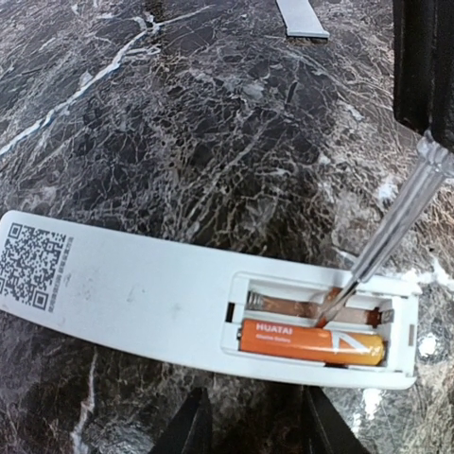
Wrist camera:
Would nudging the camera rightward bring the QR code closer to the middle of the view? no
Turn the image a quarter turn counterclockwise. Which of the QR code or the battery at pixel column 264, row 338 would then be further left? the QR code
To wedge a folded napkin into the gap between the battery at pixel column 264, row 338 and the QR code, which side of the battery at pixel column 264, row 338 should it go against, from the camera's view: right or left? left
